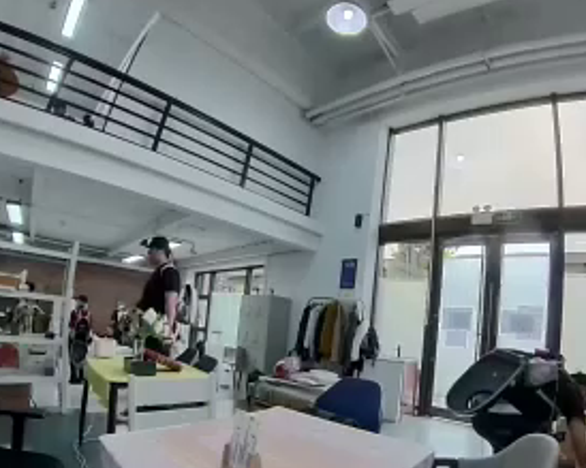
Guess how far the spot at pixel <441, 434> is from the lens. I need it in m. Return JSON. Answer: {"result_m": 2.75}
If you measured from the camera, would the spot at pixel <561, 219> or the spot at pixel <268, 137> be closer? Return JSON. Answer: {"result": "spot at pixel <561, 219>"}
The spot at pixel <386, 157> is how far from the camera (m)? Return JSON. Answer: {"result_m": 5.11}
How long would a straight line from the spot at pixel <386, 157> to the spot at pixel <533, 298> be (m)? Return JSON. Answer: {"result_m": 3.15}
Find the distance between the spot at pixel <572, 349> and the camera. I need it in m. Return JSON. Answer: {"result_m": 2.45}
